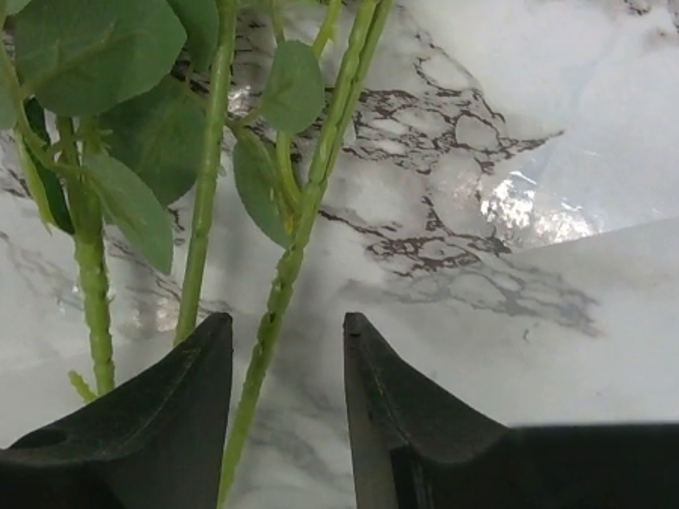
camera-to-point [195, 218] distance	15.3 cm
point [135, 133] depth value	15.5 cm
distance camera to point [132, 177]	13.1 cm
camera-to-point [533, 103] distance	16.2 cm
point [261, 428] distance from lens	18.0 cm
